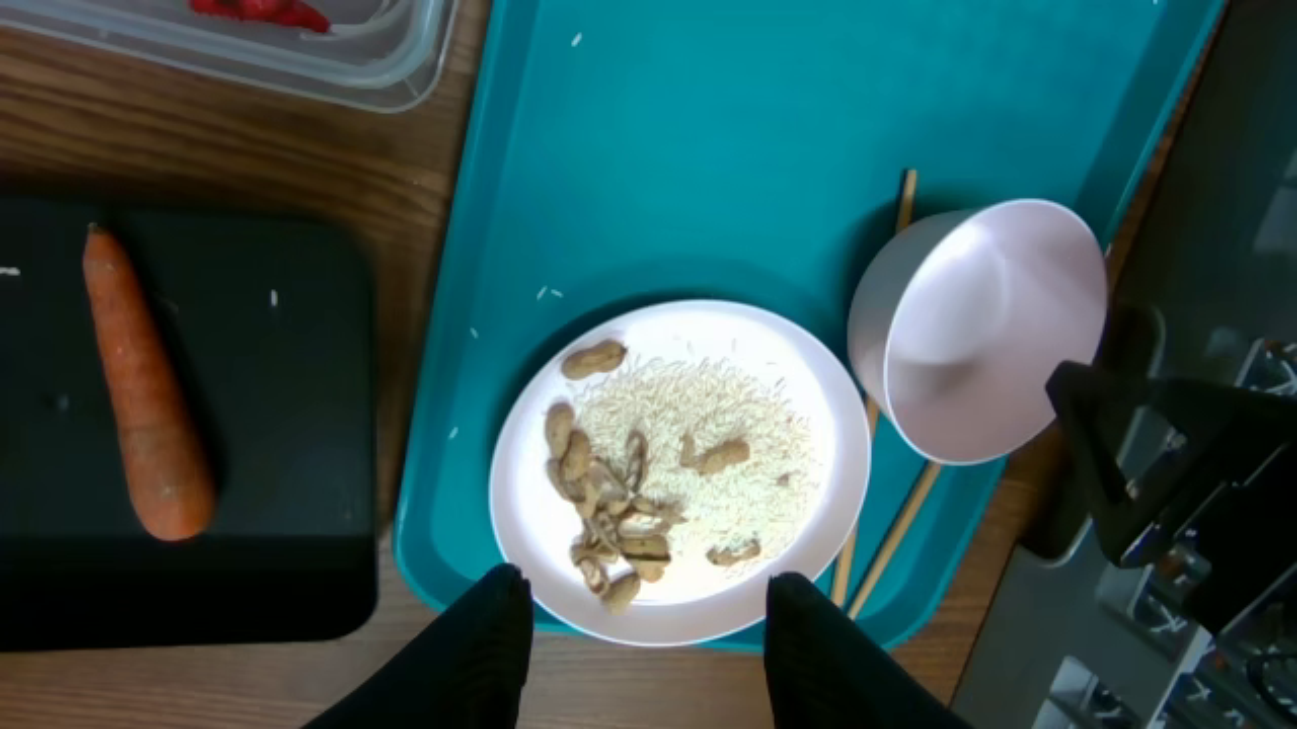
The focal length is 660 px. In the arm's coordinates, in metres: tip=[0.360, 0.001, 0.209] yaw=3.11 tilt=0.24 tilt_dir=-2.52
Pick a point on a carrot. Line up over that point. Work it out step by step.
Carrot: at (148, 385)
Where the gripper would land: (558, 296)
Gap right in the picture: about -0.163 m
Gap up in the picture: about -0.026 m
Picture right, in the arm's axes = (cos(yaw), sin(yaw)) = (cos(3.11), sin(3.11)) = (-1.000, 0.032)
Picture up, in the arm's axes = (-sin(yaw), cos(yaw)) = (-0.032, -1.000)
Move = gap right * picture right + gap up * picture up = -0.163 * (-1.000, 0.032) + (-0.026) * (-0.032, -1.000) = (0.164, 0.021) m
Goal = tip + move = (0.360, 0.001) + (0.164, 0.021) = (0.524, 0.022) m
Length of the move = sqrt(0.164^2 + 0.021^2) = 0.165 m
Already lined up (within 0.02 m)? 0.165 >= 0.02, so no
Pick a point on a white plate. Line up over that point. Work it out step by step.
White plate: at (679, 466)
Where the gripper would land: (558, 296)
Gap right in the picture: about 0.054 m
Gap up in the picture: about -0.080 m
Picture right, in the arm's axes = (cos(yaw), sin(yaw)) = (cos(3.11), sin(3.11)) = (-1.000, 0.032)
Picture up, in the arm's axes = (-sin(yaw), cos(yaw)) = (-0.032, -1.000)
Move = gap right * picture right + gap up * picture up = 0.054 * (-1.000, 0.032) + (-0.080) * (-0.032, -1.000) = (-0.051, 0.082) m
Goal = tip + move = (0.360, 0.001) + (-0.051, 0.082) = (0.309, 0.083) m
Length of the move = sqrt((-0.051)^2 + 0.082^2) = 0.097 m
Already lined up (within 0.02 m)? 0.097 >= 0.02, so no
